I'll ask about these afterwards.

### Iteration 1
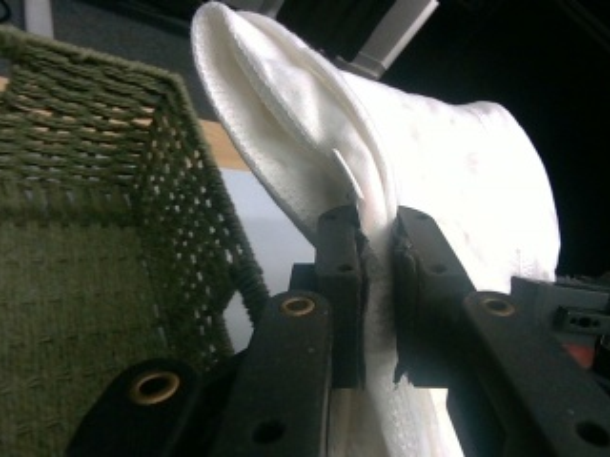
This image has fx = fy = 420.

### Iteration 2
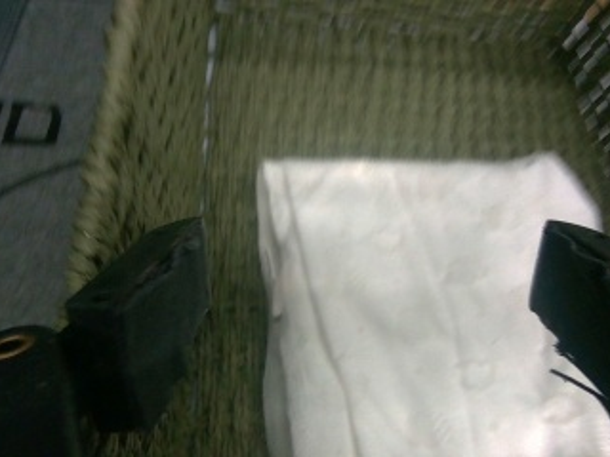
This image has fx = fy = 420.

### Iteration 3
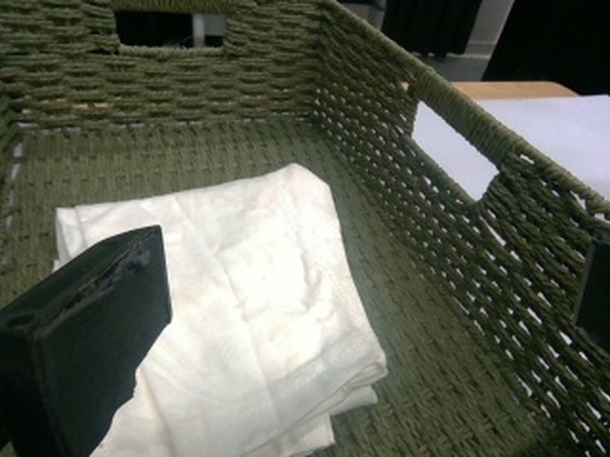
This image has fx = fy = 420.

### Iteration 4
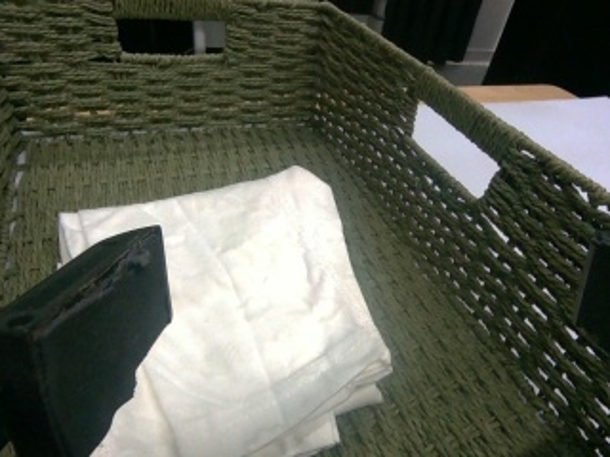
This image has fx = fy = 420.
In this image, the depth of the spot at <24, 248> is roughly 26.0 cm.
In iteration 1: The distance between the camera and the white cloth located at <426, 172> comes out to 15.3 cm.
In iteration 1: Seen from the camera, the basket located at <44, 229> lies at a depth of 29.0 cm.
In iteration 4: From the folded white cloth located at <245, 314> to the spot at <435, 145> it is 31.3 cm.
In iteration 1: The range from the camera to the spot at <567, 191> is 110.4 cm.
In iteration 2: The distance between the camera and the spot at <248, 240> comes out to 21.3 cm.
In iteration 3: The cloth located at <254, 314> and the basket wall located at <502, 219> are 13.9 cm apart.
